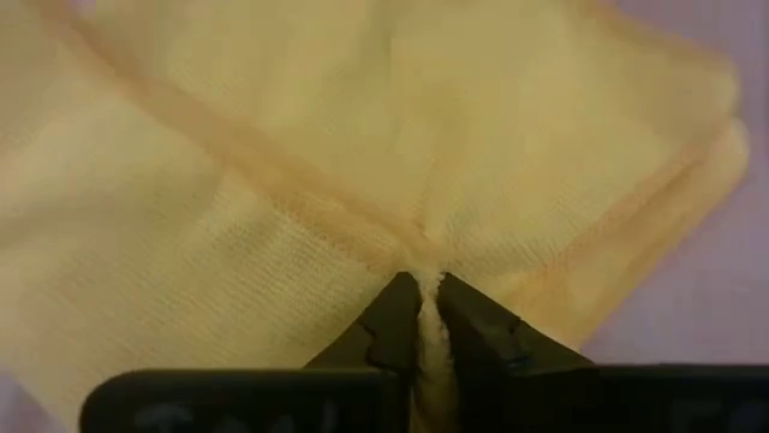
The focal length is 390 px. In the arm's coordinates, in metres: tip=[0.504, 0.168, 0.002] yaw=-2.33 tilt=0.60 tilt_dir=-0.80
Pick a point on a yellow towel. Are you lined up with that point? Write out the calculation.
Yellow towel: pixel (268, 152)
Where the gripper would land, going straight down: (421, 285)
Offset right in the image: about -0.047 m
Offset up in the image: about 0.039 m
Image right, in the arm's axes = (cos(yaw), sin(yaw)) = (cos(-2.33), sin(-2.33)) = (-0.688, -0.725)
Image up, in the arm's axes = (-sin(yaw), cos(yaw)) = (0.725, -0.688)
Move = offset right * image right + offset up * image up = -0.047 * (-0.688, -0.725) + 0.039 * (0.725, -0.688) = (0.061, 0.007) m
New position = tip + move = (0.504, 0.168) + (0.061, 0.007) = (0.565, 0.175) m
Length of the move = sqrt(0.061^2 + 0.007^2) = 0.061 m
Lined up (within 0.02 m)? 0.061 >= 0.02, so no
